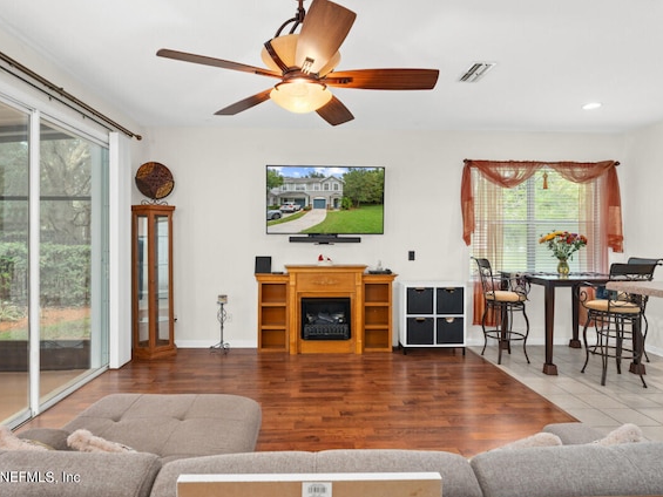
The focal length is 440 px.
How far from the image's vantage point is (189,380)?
3.98m

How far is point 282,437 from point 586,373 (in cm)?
310

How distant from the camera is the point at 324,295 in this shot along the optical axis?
5007mm

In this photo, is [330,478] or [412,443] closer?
[330,478]

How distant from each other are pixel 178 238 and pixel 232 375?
6.26 ft

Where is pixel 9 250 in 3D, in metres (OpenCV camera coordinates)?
(-2.13, 0.01, 2.90)

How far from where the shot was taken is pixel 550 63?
11.0ft

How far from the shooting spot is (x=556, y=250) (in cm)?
462

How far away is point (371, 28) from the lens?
2784 millimetres

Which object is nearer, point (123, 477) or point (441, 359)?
point (123, 477)

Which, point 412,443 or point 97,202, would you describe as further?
point 97,202

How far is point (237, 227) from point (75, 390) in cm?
236

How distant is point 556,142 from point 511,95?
1741 millimetres

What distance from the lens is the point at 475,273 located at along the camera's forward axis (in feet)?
17.7

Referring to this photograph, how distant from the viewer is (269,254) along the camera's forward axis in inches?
207

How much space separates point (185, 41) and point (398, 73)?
1.64 meters

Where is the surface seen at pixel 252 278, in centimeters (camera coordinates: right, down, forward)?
(-94, 36, 525)

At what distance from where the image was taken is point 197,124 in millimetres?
5078

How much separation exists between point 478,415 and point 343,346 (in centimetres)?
203

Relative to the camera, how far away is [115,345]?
433 centimetres

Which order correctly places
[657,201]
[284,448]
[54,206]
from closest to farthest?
[284,448]
[54,206]
[657,201]

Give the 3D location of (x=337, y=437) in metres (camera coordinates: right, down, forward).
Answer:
(0.04, 1.20, 2.78)

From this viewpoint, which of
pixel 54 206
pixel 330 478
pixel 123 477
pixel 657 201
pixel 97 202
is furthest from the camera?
pixel 657 201
